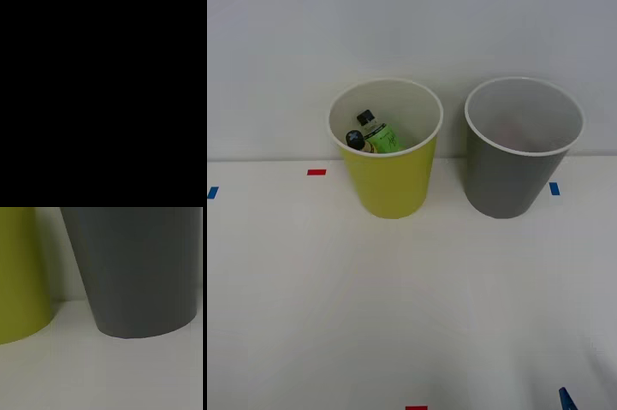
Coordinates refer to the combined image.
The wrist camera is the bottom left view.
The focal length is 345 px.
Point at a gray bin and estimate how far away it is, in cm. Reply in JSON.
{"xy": [136, 238], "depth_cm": 41.1}
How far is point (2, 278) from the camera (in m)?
0.51
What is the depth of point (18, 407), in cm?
39.1
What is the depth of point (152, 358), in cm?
42.9
